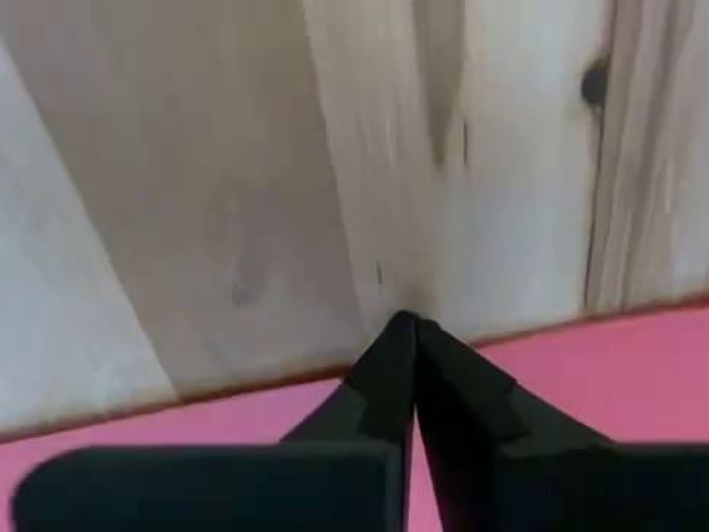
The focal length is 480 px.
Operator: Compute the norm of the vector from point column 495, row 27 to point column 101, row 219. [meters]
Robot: 0.072 m
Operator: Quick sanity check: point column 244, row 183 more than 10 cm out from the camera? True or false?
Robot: false
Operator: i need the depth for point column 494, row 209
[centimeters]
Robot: 9.1 cm
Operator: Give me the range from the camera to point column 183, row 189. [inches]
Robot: 3.2 in
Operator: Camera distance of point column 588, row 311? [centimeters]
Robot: 10.7 cm
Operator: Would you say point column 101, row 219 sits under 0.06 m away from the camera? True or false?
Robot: false
